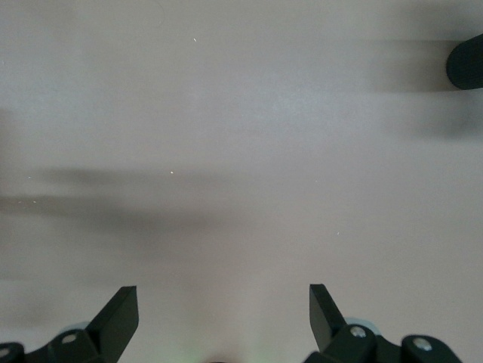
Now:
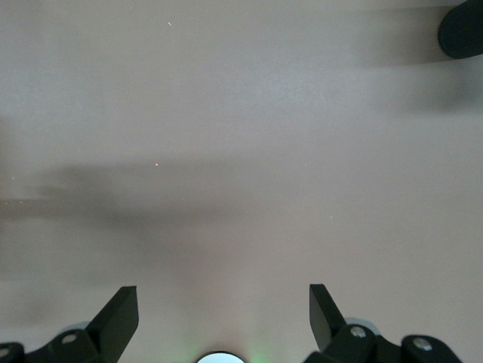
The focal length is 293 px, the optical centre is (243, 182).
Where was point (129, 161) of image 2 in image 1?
[145, 167]
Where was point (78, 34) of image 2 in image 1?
[107, 43]
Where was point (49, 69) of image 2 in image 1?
[75, 74]
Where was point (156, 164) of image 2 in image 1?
[171, 171]
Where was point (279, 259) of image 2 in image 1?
[284, 272]
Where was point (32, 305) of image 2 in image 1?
[34, 304]
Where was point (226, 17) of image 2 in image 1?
[248, 37]
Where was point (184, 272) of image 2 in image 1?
[190, 280]
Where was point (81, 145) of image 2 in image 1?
[100, 149]
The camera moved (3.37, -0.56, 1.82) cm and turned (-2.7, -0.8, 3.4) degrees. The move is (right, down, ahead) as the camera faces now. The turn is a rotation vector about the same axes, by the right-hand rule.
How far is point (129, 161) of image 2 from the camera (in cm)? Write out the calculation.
Same point in image 1: (145, 167)
Lens distortion: small
Without the rotation = (145, 167) rotated by (2.7, 0.8, -3.4) degrees = (148, 159)
Shift in x = 148 - 129 = 19 px
Pixels from centre = 148 - 243 = -95 px
Depth = (focal length * move right - pixels from centre * move ahead) / shift = (293 * 3.37 - (-95) * 1.82) / 19 = (987.41 - (-172.9)) / 19 = 1160.31 / 19 = 61.1 cm
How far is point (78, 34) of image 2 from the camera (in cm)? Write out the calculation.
Same point in image 1: (107, 43)
Lens distortion: small
Without the rotation = (107, 43) rotated by (2.7, 0.8, -3.4) degrees = (100, 35)
Shift in x = 100 - 78 = 22 px
Pixels from centre = 100 - 243 = -143 px
Depth = (focal length * move right - pixels from centre * move ahead) / shift = (293 * 3.37 - (-143) * 1.82) / 22 = (987.41 - (-260.26)) / 22 = 1247.67 / 22 = 56.7 cm
